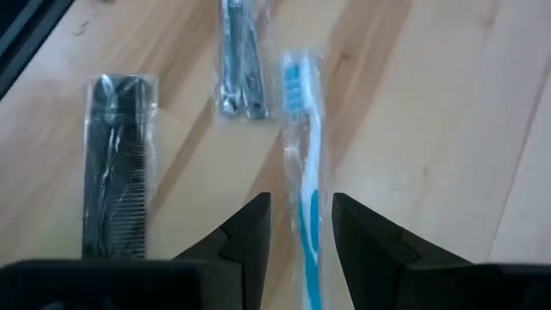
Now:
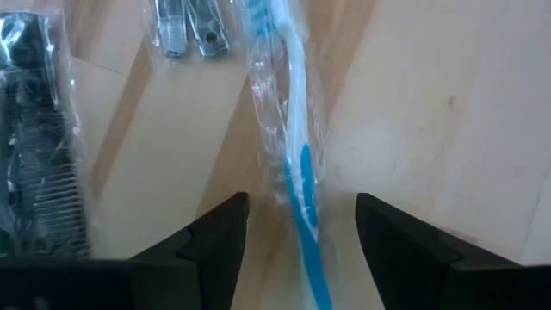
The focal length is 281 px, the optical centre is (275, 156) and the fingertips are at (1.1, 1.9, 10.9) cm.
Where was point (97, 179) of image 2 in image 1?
[158, 200]
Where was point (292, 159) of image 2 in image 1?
[305, 199]
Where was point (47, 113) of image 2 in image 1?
[134, 145]
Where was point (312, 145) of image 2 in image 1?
[320, 190]
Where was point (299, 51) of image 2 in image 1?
[318, 125]
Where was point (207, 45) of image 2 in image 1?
[252, 110]
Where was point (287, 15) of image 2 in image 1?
[313, 100]
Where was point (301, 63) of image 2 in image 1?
[319, 134]
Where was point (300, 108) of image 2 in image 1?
[315, 165]
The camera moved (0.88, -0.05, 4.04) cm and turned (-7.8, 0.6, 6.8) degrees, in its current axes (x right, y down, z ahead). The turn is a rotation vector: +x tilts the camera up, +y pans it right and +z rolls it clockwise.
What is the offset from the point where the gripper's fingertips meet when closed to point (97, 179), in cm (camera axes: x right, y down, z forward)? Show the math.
In image 1: (158, 200)
Lens distortion: small
With the camera's turn undone = (158, 200) rotated by (7.8, -0.6, -6.8) degrees = (160, 175)
Parallax in x = 160 - 97 = 63 px
Pixels from centre = 160 - 275 = -115 px
Depth = (focal length * move right - pixels from centre * move ahead) / parallax = (281 * 0.88 - (-115) * 4.04) / 63 = (247.28 - (-464.6)) / 63 = 711.88 / 63 = 11.3 cm
Right of the camera = (x - centre x) * depth / focal length = (97 - 275) * 11.3 / 281 = -7.2 cm
Down from the camera = (y - centre y) * depth / focal length = (179 - 156) * 11.3 / 281 = 0.9 cm
Offset = (right, down, depth) - fingertips = (-7.2, 0.9, 11.3) - (1.1, 1.9, 10.9) = (-8.3, -1.0, 0.4) cm
Would the fingertips close on that exact spot? no
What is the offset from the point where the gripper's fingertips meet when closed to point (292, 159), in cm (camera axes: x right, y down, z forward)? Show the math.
In image 1: (305, 199)
Lens distortion: small
With the camera's turn undone = (305, 199) rotated by (7.8, -0.6, -6.8) degrees = (304, 157)
Parallax in x = 304 - 292 = 12 px
Pixels from centre = 304 - 275 = 29 px
Depth = (focal length * move right - pixels from centre * move ahead) / parallax = (281 * 0.88 - 29 * 4.04) / 12 = (247.28 - 117.16) / 12 = 130.12 / 12 = 10.8 cm
Right of the camera = (x - centre x) * depth / focal length = (292 - 275) * 10.8 / 281 = 0.7 cm
Down from the camera = (y - centre y) * depth / focal length = (159 - 156) * 10.8 / 281 = 0.1 cm
Offset = (right, down, depth) - fingertips = (0.7, 0.1, 10.8) - (1.1, 1.9, 10.9) = (-0.4, -1.8, -0.1) cm
Would the fingertips close on that exact spot? maybe
